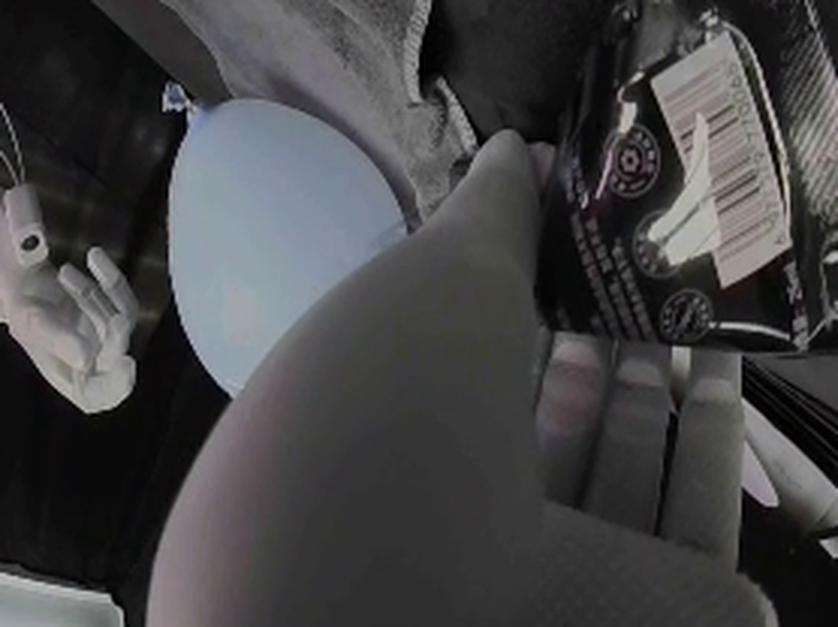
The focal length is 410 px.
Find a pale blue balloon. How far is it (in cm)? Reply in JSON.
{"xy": [284, 242], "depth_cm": 22.8}
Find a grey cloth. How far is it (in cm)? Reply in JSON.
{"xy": [315, 1], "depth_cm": 15.6}
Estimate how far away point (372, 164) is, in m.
0.27
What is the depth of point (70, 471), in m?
1.07
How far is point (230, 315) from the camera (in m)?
0.23
